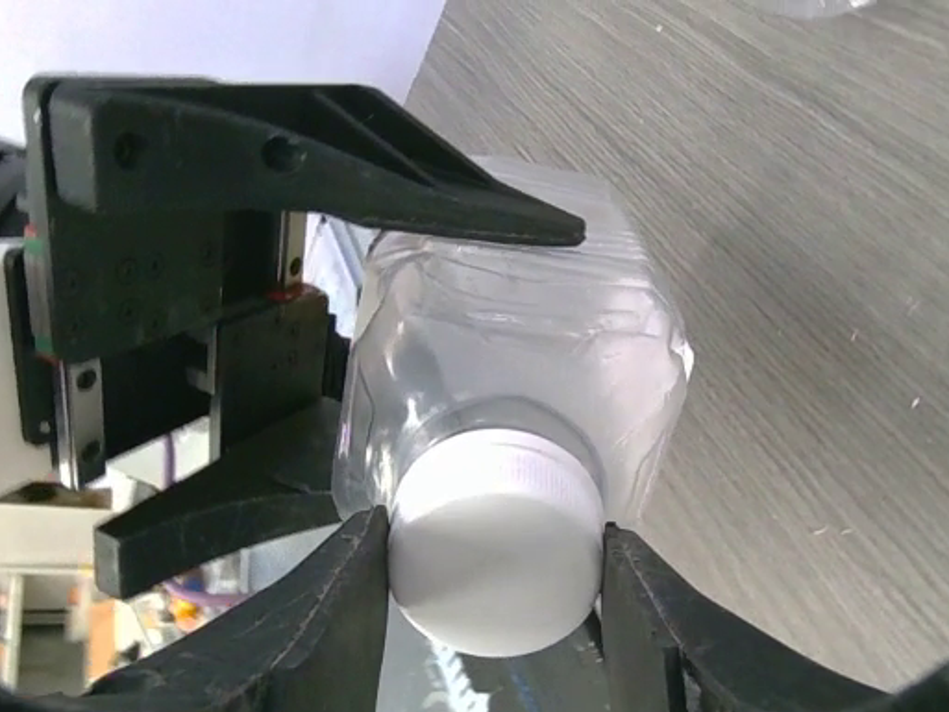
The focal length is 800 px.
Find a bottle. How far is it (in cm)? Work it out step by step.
Location: (520, 361)
Endpoints: (346, 382), (668, 437)
Size in the image = √((668 - 346)² + (437 - 382)²) = 327 px
Real size ≈ 7.4 cm
Depth = focal length · real size / size in the image = 800 · 7.4 / 327 = 18.1 cm
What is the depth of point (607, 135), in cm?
41.8
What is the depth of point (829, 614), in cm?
28.0
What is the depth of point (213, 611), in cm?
83.2
